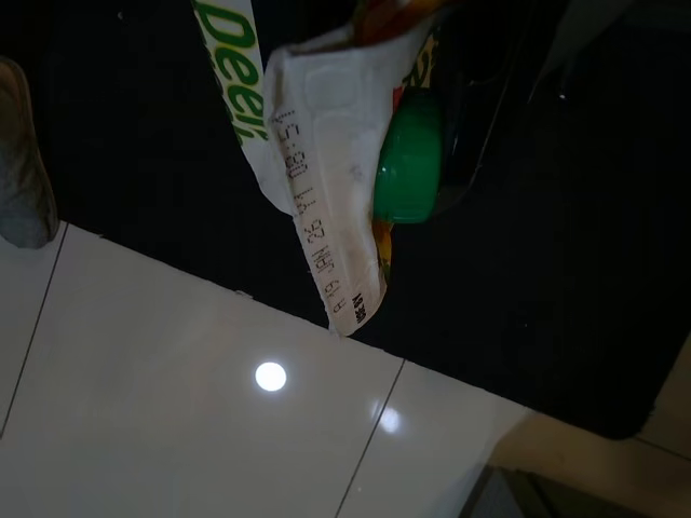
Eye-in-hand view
Find the depth of the point at <532, 426>. Answer in cm. Roughly is fine.
72 cm
Q: distance between the point at <532, 426> and the point at <443, 404>, in cm? Roughly is fine.
16 cm
How far are the point at <468, 389> and the point at <427, 275> from each other, in cm? Roughly is fine.
20 cm
Does the point at <220, 298> fall at a range of less than 100 cm from the camera? (yes/no)
yes
What depth would a depth sensor at the camera report for the point at <468, 389>, in cm? Roughly is fine.
71 cm
The point at <451, 241> from the point at <220, 298>, distance, in cm? Roughly is fine.
38 cm
What depth would a depth sensor at the camera report for the point at <443, 404>, in cm? Roughly is fine.
71 cm
